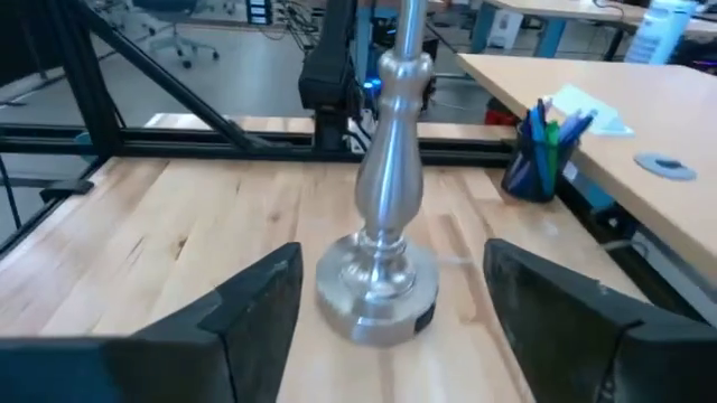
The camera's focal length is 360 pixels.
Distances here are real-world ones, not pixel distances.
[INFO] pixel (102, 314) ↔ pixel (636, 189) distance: 623 mm.
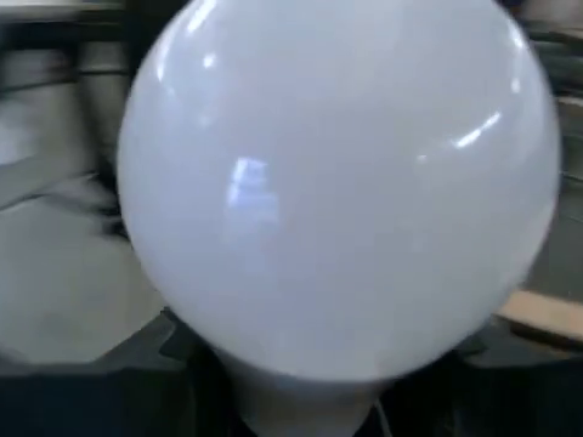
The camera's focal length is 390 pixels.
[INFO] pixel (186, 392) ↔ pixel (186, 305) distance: 12 mm.
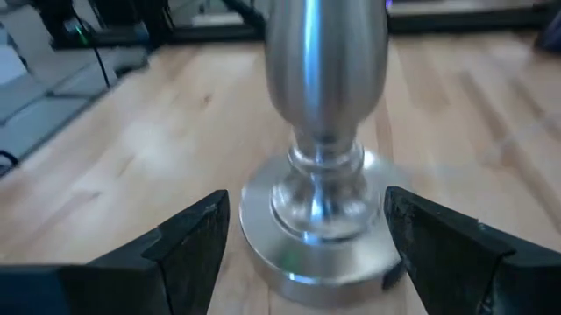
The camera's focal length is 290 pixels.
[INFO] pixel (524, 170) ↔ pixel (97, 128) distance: 465 mm.
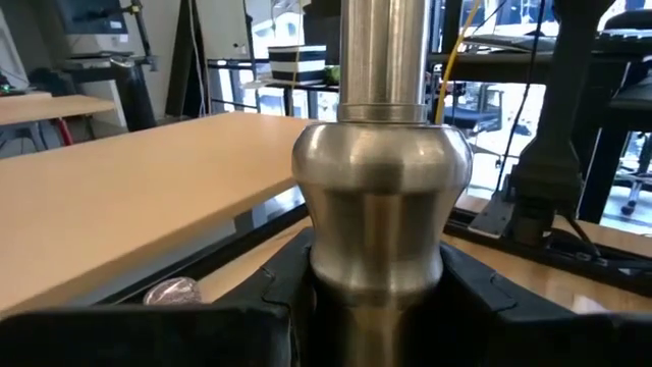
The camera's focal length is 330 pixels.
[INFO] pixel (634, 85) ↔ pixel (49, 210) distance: 1122 mm.
